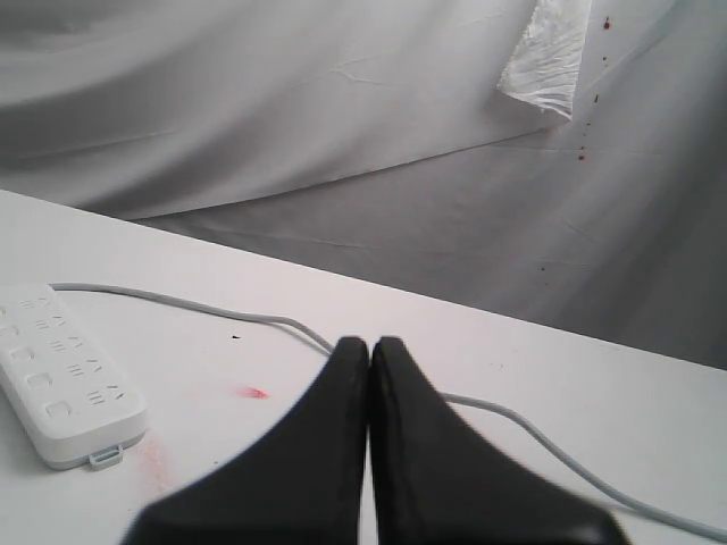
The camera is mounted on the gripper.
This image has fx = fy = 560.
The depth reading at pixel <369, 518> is 14.6 inches.
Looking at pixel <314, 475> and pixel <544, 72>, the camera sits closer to pixel <314, 475>.
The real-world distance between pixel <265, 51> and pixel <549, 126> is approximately 22.6 inches.
